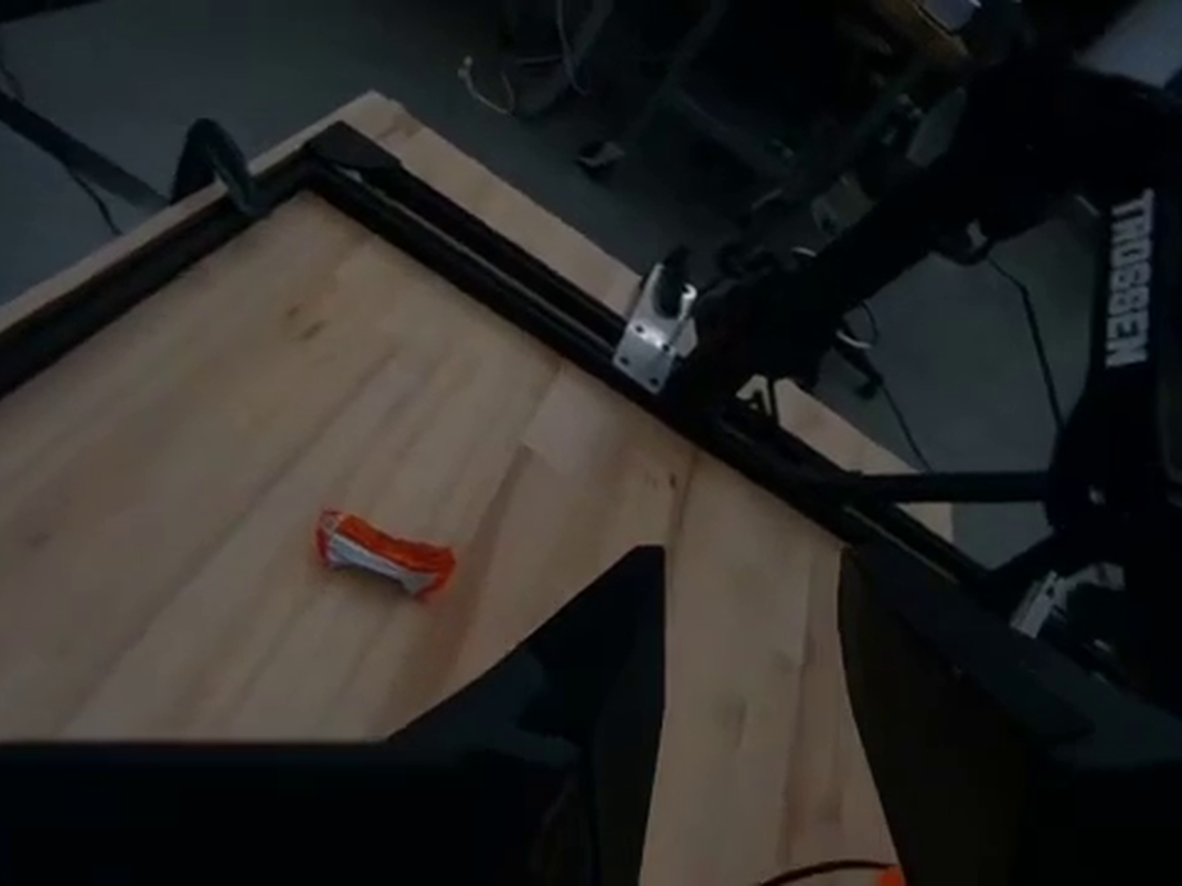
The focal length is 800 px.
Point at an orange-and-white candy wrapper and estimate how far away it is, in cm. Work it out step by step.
Pixel: (355, 545)
Edges: (317, 533), (447, 577)
Span in pixels = √((447 - 317)² + (577 - 533)²) = 137 px
Real span ≈ 8.0 cm
Distance from the camera = focal length · real span / span in pixels = 800 · 8.0 / 137 = 46.7 cm
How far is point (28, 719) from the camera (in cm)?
34.5
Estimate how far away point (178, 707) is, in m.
0.379
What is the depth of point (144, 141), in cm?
172.0
